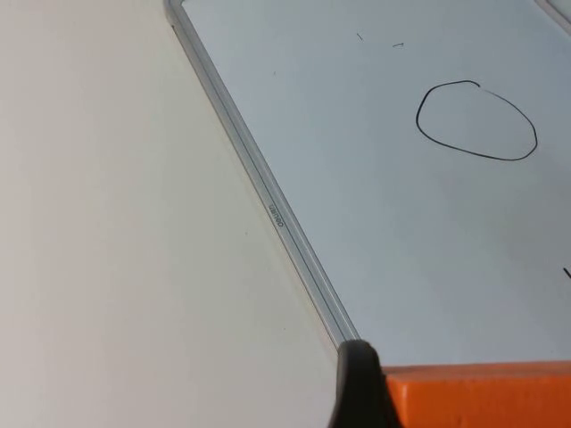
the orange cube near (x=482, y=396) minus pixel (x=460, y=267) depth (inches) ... -13
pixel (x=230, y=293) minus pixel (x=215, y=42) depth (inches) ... -5
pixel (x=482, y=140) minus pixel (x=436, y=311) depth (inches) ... 3
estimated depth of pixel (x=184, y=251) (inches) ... 16
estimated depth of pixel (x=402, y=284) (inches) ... 16
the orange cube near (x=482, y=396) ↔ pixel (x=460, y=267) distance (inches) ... 13
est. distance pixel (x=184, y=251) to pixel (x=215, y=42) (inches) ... 9
